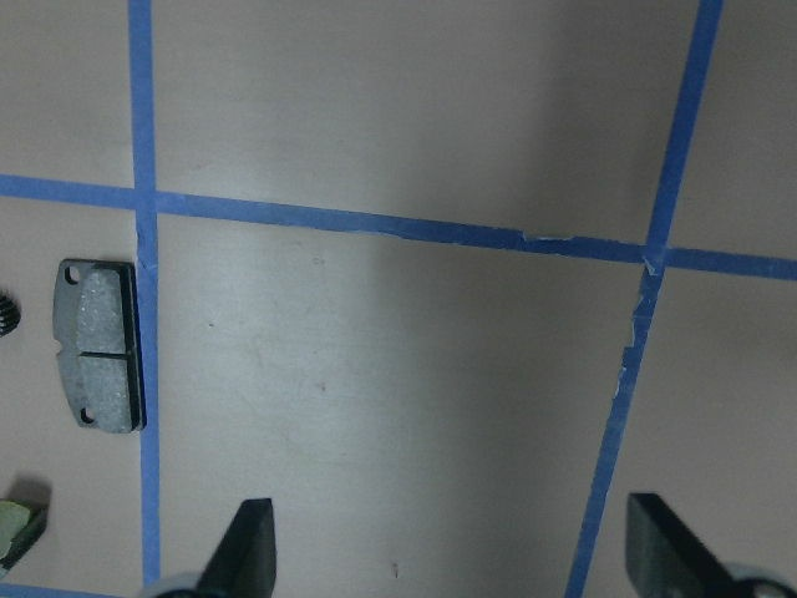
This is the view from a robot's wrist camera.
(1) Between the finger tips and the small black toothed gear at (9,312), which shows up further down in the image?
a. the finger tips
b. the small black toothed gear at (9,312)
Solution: a. the finger tips
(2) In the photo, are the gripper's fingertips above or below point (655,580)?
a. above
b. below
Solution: a. above
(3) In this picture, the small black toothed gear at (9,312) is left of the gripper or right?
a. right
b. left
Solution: b. left
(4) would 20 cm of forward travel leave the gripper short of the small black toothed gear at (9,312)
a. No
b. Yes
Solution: a. No
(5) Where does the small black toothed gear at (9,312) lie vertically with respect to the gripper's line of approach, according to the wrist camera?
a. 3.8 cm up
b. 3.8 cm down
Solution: a. 3.8 cm up
